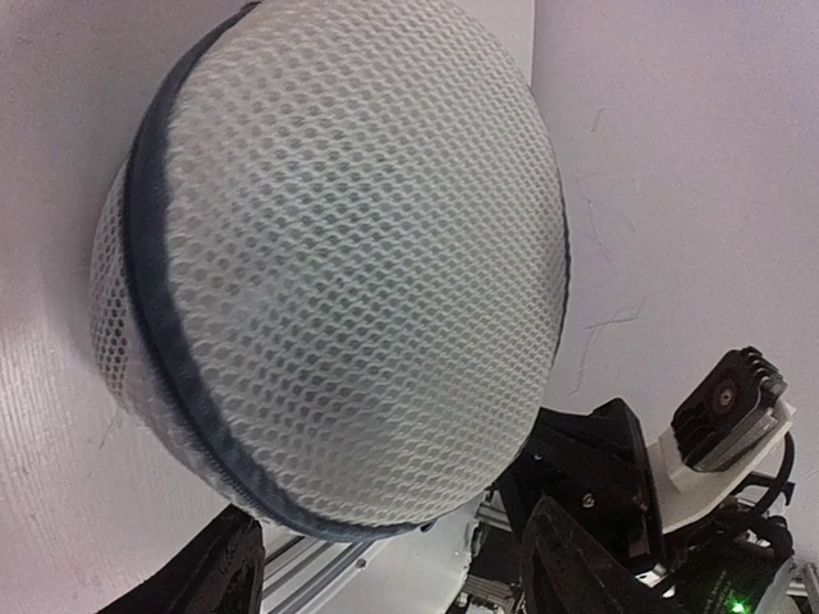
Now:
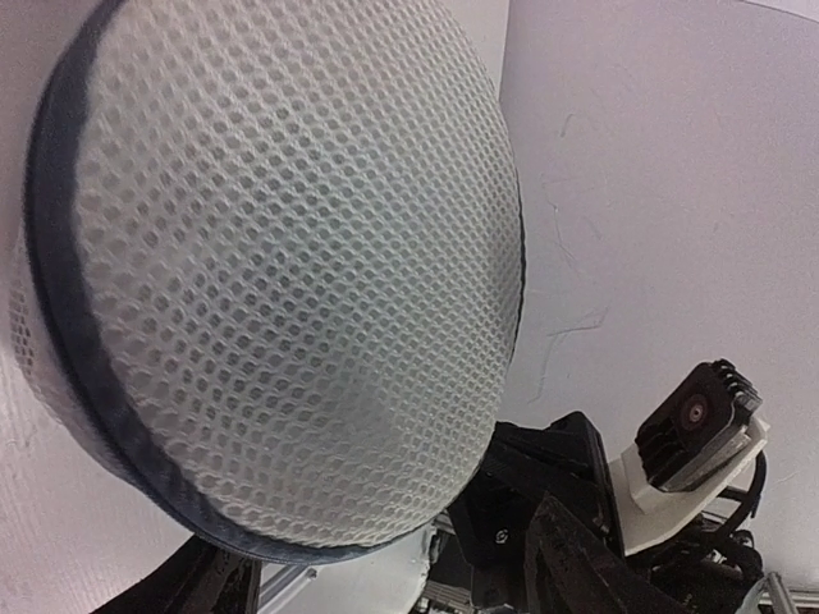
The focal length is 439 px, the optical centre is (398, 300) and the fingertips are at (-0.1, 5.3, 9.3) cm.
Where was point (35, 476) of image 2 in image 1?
[108, 474]
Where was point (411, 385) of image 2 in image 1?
[458, 382]
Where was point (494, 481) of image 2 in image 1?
[542, 464]
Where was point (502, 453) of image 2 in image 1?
[549, 437]
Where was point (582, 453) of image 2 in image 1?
[623, 437]
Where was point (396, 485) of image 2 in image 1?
[443, 472]
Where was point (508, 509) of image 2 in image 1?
[556, 490]
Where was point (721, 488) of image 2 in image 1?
[749, 468]
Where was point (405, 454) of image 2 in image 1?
[452, 445]
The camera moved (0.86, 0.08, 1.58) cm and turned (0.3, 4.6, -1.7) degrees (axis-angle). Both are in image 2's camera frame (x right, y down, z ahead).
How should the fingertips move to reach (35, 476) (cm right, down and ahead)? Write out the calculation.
Match in image 1: (108, 474)
Lens distortion: too large to triangulate
Depth ≈ 13.1 cm
Right of the camera ≈ -15.6 cm
Down from the camera ≈ 7.5 cm
Offset = (right, down, depth) - fingertips = (-15.6, 7.5, 13.1) - (-0.1, 5.3, 9.3) = (-15.5, 2.2, 3.8) cm
Would closing now pinch that exact spot? no
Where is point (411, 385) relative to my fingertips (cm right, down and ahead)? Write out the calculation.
Match in image 1: (458, 382)
Lens distortion: small
Corrected for the turn = (458, 382) rotated by (-0.3, -4.6, 1.7) degrees = (420, 385)
Disparity in x = 420 - 411 = 9 px, too small to triangulate
Depth ≈ 11.3 cm
Right of the camera = (x - centre x) * depth / focal length = (411 - 398) * 11.3 / 439 = 0.3 cm
Down from the camera = (y - centre y) * depth / focal length = (385 - 300) * 11.3 / 439 = 2.2 cm
Offset = (right, down, depth) - fingertips = (0.3, 2.2, 11.3) - (-0.1, 5.3, 9.3) = (0.4, -3.1, 2.0) cm
Would closing now pinch that exact spot? no
